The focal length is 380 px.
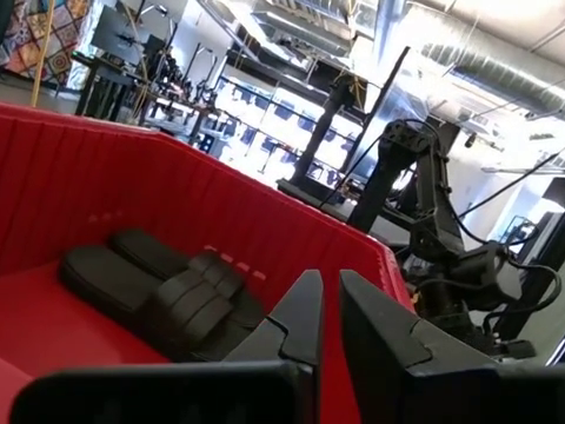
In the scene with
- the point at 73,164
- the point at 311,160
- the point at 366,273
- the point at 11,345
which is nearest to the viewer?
the point at 11,345

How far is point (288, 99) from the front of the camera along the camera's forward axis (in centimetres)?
616.2

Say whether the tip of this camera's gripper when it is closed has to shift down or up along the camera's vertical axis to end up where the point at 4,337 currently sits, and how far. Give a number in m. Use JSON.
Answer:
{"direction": "down", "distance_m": 0.105}

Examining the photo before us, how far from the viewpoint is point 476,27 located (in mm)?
4033

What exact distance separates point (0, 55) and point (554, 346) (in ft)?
24.25

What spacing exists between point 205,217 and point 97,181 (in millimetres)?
187

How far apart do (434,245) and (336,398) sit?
0.899 ft

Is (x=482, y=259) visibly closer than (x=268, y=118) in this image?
Yes

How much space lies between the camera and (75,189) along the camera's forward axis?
0.50 metres

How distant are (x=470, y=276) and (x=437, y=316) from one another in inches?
2.86

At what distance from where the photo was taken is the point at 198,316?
472 millimetres

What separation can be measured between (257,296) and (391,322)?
60.8 cm

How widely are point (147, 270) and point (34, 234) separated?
0.541 ft

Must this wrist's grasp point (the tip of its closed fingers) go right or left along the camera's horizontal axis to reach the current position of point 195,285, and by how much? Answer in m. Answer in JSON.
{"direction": "left", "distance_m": 0.130}

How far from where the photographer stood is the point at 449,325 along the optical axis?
0.49 meters

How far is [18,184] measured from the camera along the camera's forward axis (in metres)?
0.41

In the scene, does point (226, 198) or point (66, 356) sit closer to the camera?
point (66, 356)

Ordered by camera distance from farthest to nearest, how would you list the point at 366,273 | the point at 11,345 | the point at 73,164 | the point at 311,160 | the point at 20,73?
the point at 20,73 → the point at 311,160 → the point at 366,273 → the point at 73,164 → the point at 11,345

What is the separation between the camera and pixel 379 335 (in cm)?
6.9

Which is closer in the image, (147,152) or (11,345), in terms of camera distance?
(11,345)

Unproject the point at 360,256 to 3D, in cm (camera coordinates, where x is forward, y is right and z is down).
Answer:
(61.5, 12.7, 7.2)

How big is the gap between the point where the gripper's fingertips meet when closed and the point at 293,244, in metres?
0.54

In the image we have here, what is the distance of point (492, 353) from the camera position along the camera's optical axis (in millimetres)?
471

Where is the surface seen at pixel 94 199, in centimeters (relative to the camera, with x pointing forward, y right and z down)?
(55.2, -26.9, -1.8)

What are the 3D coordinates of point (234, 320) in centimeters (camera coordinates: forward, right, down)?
(54.9, -6.8, 15.7)

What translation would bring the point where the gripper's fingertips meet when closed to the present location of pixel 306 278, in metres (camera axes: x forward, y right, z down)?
(-0.013, -0.008, -0.003)

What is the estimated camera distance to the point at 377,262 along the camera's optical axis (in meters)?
0.55
